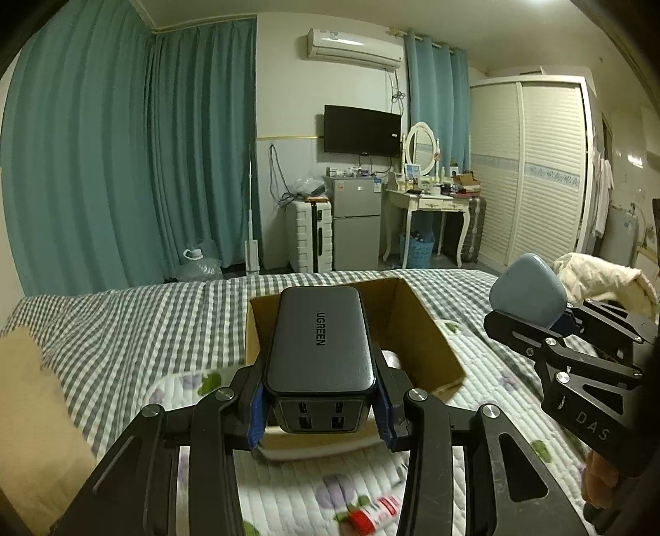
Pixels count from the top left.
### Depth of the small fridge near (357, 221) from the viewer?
1.931 m.

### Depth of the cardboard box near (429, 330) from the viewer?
0.290 m.

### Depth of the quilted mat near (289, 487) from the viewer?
0.213 m.

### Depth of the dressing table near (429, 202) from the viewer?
1.909 m.

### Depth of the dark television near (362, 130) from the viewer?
1.897 m.

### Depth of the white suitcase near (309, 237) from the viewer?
1.847 m.

